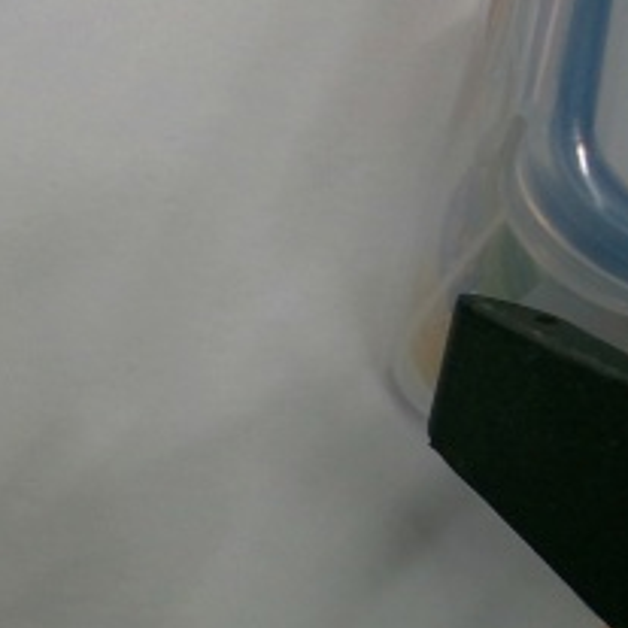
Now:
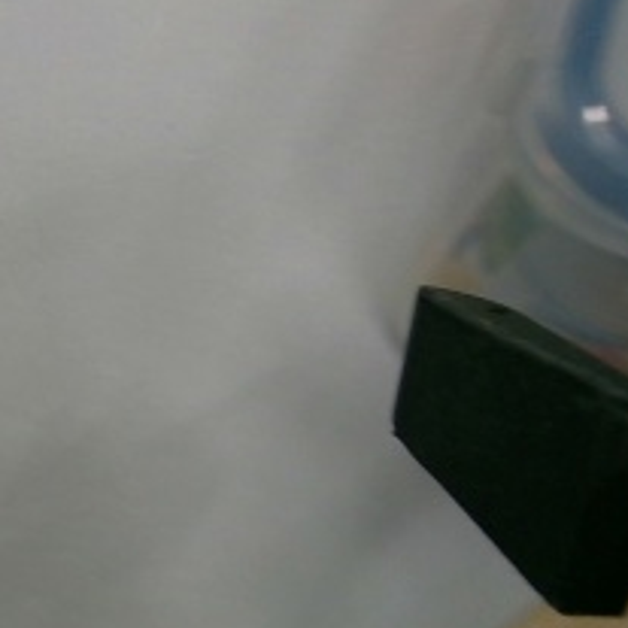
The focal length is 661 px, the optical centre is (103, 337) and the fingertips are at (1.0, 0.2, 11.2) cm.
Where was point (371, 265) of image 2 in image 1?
[366, 305]
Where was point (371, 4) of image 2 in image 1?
[345, 43]
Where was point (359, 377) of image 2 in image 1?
[360, 412]
